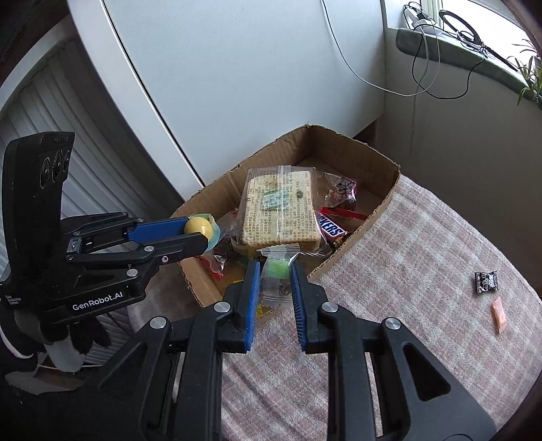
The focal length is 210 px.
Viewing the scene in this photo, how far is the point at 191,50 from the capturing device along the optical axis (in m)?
0.188

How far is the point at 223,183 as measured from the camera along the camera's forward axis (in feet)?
0.879

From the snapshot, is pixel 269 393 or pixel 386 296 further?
pixel 386 296

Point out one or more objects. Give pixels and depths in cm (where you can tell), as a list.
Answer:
- cardboard box [382, 203]
- cloth [407, 271]: 20.2 cm
- green candy packet [275, 271]: 12.2 cm

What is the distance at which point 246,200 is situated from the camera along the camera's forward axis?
235 mm

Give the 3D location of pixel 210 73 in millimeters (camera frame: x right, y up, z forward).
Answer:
(-82, 192, 226)

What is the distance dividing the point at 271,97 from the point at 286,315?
1.061 feet

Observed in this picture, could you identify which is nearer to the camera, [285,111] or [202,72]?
[202,72]

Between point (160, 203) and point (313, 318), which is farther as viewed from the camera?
point (160, 203)

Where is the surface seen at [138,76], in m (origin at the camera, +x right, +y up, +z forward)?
(-0.159, 0.167, 0.169)

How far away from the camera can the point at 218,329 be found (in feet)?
0.232

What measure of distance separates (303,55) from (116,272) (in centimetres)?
40.3

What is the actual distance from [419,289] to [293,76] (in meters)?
0.377

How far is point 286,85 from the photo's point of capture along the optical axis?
0.313 metres

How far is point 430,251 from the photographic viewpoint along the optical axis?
0.205 m

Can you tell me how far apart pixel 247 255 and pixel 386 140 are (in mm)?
687

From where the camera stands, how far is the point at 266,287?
0.120 metres

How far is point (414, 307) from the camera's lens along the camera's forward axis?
17.6cm
